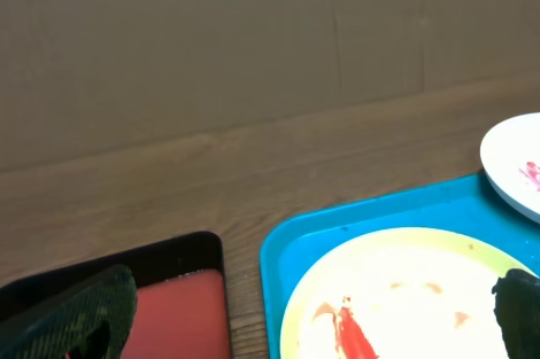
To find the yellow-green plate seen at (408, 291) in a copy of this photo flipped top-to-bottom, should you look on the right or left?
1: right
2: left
1: right
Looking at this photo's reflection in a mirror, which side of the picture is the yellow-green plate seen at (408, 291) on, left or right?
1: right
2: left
2: left
